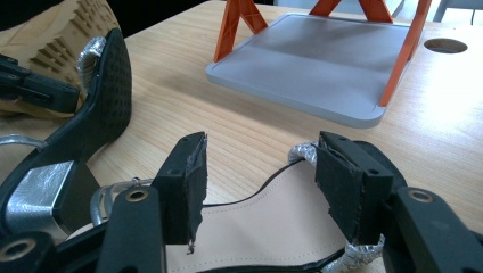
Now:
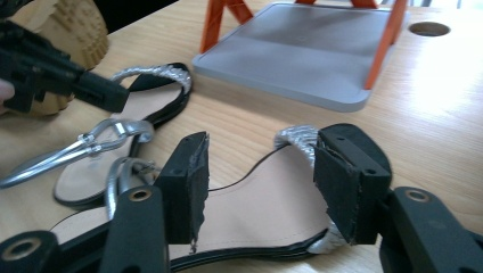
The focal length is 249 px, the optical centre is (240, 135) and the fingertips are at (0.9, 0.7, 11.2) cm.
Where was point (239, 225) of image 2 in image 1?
[251, 242]
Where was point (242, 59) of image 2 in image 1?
[256, 70]
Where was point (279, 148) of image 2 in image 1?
[294, 163]
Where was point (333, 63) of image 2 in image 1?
[348, 77]
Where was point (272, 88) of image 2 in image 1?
[286, 100]
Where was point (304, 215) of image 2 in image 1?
[318, 234]
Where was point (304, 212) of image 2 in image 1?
[318, 230]
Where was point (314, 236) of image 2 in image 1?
[329, 256]
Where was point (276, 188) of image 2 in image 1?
[290, 204]
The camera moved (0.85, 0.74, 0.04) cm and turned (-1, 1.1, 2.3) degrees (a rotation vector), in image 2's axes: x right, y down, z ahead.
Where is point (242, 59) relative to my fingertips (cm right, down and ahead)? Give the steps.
Match in image 1: (256, 70)
Lens distortion: small
With the camera's turn undone = (256, 70) rotated by (1, -1.1, -2.3) degrees = (249, 65)
Shift in x = 249 - 242 = 7 px, too small to triangulate
Depth by eye ~ 34.6 cm
Right of the camera ~ 0.2 cm
Down from the camera ~ -10.7 cm
From the fingertips = (right, down, depth) - fingertips = (0.2, -10.7, 34.6) - (0.9, 0.7, 11.2) = (-0.7, -11.4, 23.4) cm
Would the fingertips close on that exact spot? no
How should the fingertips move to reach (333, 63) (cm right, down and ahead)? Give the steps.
Match in image 1: (348, 77)
Lens distortion: small
With the camera's turn undone = (348, 77) rotated by (1, -1.1, -2.3) degrees = (340, 69)
Shift in x = 340 - 333 = 7 px, too small to triangulate
Depth by eye ~ 30.8 cm
Right of the camera ~ 11.5 cm
Down from the camera ~ -9.1 cm
From the fingertips = (right, down, depth) - fingertips = (11.5, -9.1, 30.8) - (0.9, 0.7, 11.2) = (10.6, -9.8, 19.6) cm
Would the fingertips close on that exact spot? no
